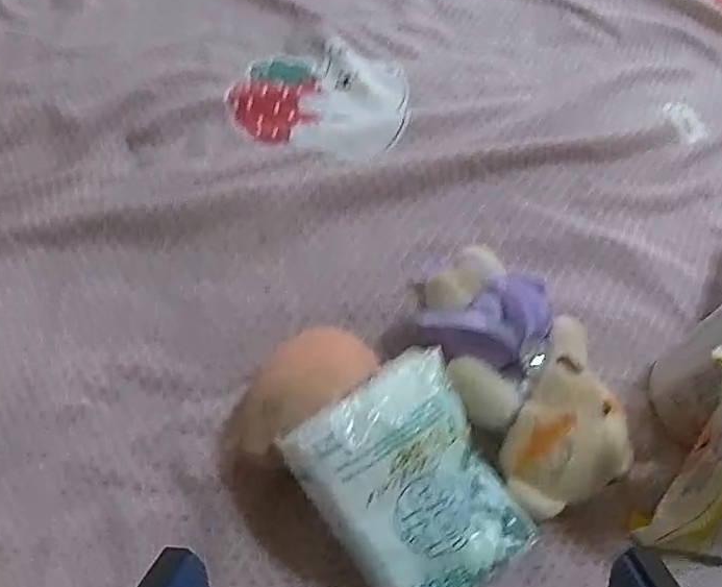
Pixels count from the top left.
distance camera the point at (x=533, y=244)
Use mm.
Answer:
275 mm
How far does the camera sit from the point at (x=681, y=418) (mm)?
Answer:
232 mm
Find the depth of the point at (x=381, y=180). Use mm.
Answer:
277 mm
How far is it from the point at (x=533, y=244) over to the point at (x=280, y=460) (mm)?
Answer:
149 mm
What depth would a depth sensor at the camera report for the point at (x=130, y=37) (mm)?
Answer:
333 mm
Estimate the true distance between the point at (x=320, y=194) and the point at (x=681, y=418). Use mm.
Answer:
177 mm
